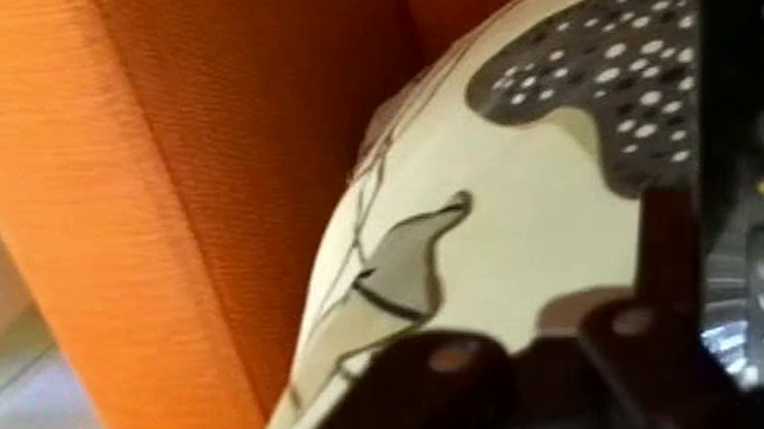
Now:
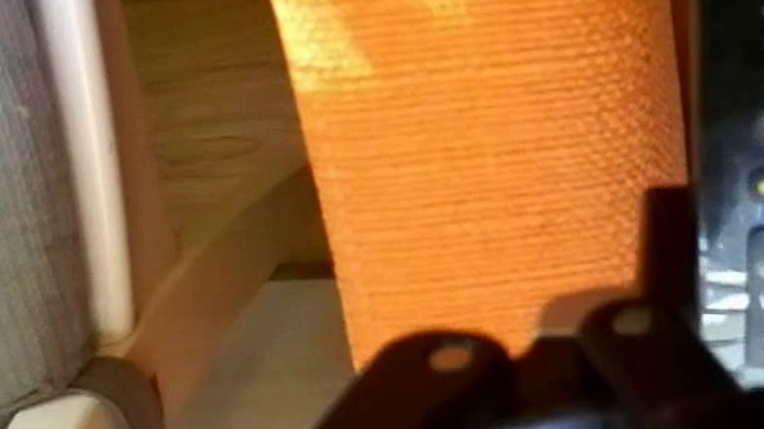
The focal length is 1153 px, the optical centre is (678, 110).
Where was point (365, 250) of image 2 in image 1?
out of view
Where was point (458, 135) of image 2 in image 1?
out of view
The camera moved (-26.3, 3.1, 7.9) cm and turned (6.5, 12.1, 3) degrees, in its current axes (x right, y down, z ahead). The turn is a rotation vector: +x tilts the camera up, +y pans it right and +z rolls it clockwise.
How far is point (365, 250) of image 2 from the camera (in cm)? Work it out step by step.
In image 1: out of view, so can't triangulate
Depth by eye ≈ 26.4 cm
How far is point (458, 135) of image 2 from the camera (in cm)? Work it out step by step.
In image 1: out of view, so can't triangulate
Depth by eye ≈ 25.4 cm
